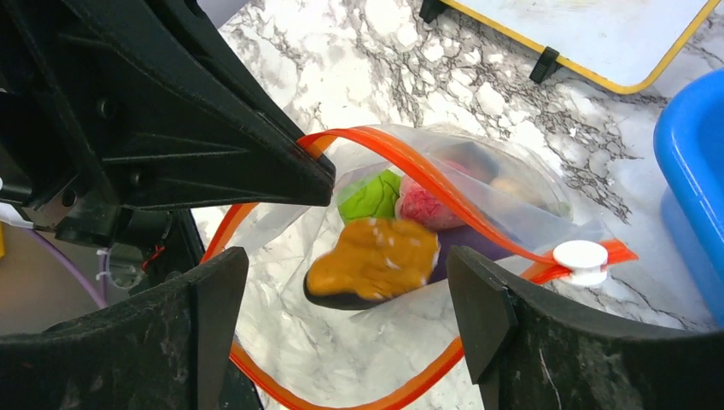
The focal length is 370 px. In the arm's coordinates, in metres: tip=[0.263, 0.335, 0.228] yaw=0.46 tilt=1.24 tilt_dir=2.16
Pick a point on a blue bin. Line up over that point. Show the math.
Blue bin: at (690, 125)
Going straight down, the gripper lands at: (440, 300)
Gap right in the picture ≈ 0.160 m
Gap up in the picture ≈ 0.071 m
Picture right, in the arm's axes = (cos(yaw), sin(yaw)) = (cos(0.46), sin(0.46)) = (0.896, 0.444)
Picture up, in the arm's axes = (-sin(yaw), cos(yaw)) = (-0.444, 0.896)
Move = gap right × picture right + gap up × picture up = 0.160 × (0.896, 0.444) + 0.071 × (-0.444, 0.896) = (0.112, 0.135) m
Goal = tip + move = (0.263, 0.335) + (0.112, 0.135) = (0.375, 0.470) m
Distance to move = √(0.112² + 0.135²) = 0.175 m
Lined up before moving (within 0.02 m)? 0.175 ≥ 0.02, so no
